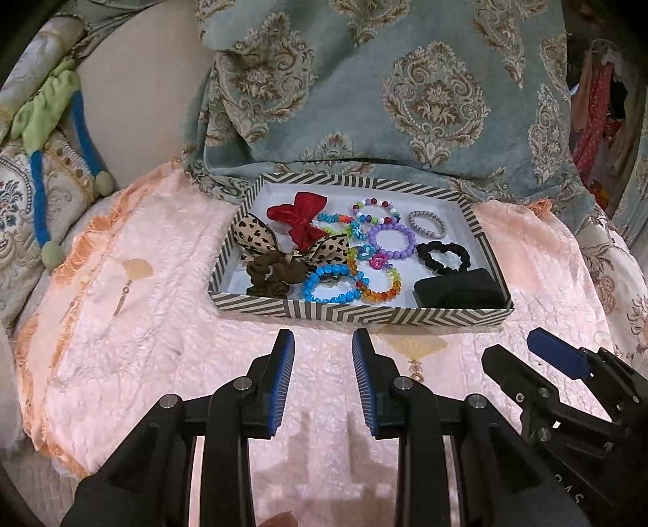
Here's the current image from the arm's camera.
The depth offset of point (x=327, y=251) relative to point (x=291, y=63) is -4 cm.
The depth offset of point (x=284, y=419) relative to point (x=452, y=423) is 12 cm.
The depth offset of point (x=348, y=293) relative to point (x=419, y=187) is -10 cm.
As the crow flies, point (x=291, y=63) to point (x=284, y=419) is 49 cm.
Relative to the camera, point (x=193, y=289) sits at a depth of 25 cm.
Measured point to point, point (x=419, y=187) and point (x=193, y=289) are 35 cm apart.
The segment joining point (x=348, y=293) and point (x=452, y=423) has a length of 20 cm.
